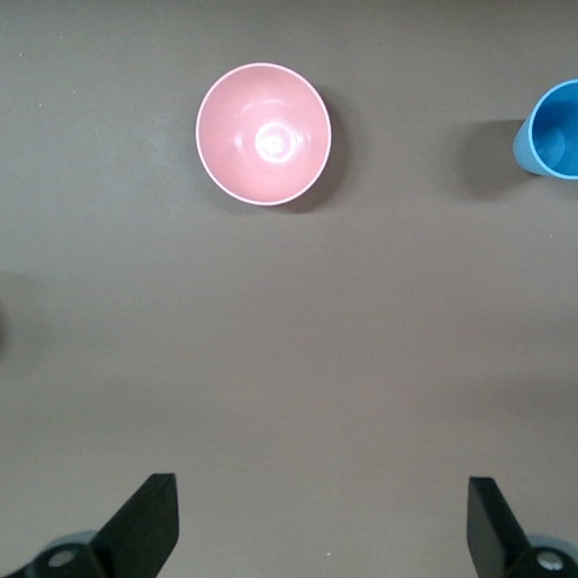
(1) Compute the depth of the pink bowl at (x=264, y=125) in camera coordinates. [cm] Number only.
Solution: 52.4
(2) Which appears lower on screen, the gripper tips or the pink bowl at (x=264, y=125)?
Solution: the gripper tips
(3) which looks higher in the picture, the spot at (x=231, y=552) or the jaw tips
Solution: the jaw tips
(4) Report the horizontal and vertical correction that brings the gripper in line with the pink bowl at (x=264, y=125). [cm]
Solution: left 8.7 / up 20.9
